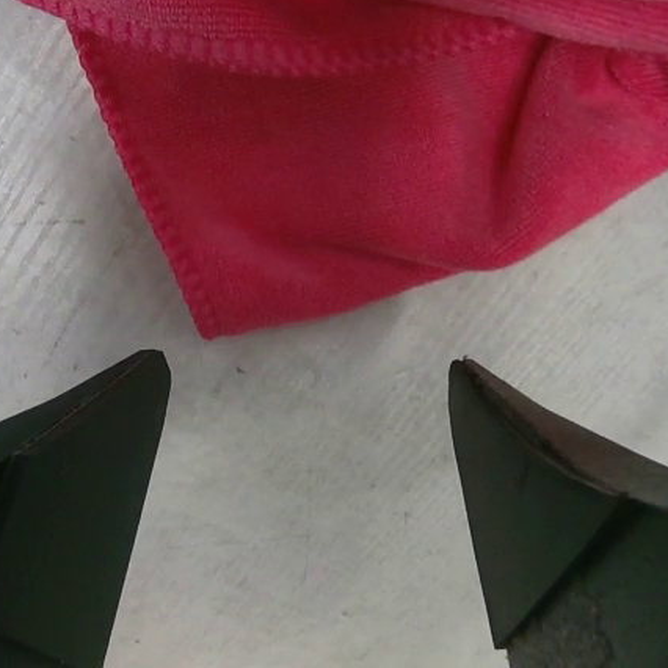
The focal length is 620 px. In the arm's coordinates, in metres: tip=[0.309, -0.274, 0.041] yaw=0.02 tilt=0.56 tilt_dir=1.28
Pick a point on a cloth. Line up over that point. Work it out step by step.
Cloth: pixel (358, 110)
Where the gripper would land: (292, 328)
Gap right in the image ≈ 0.014 m
Gap up in the image ≈ 0.059 m
Image right, in the arm's axes = (cos(yaw), sin(yaw)) = (cos(0.02), sin(0.02)) = (1.000, 0.020)
Image up, in the arm's axes = (-sin(yaw), cos(yaw)) = (-0.020, 1.000)
Move = gap right × image right + gap up × image up = 0.014 × (1.000, 0.020) + 0.059 × (-0.020, 1.000) = (0.013, 0.059) m
Target = tip + move = (0.309, -0.274) + (0.013, 0.059) = (0.322, -0.215) m
Distance to move = √(0.013² + 0.059²) = 0.060 m
Lined up to begin with (within 0.02 m)? 0.060 ≥ 0.02, so no
